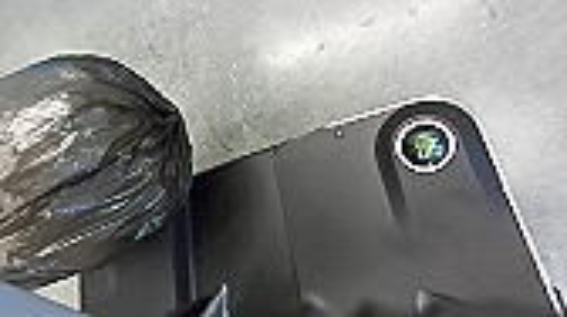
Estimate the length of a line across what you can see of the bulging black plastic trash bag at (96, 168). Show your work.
True span ≈ 22.8 cm
Edges: (96, 59), (96, 264)
Span in the image = 264 − 59 = 205 px
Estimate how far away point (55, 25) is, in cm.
103.5
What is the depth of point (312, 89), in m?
0.656
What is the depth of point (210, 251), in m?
0.458
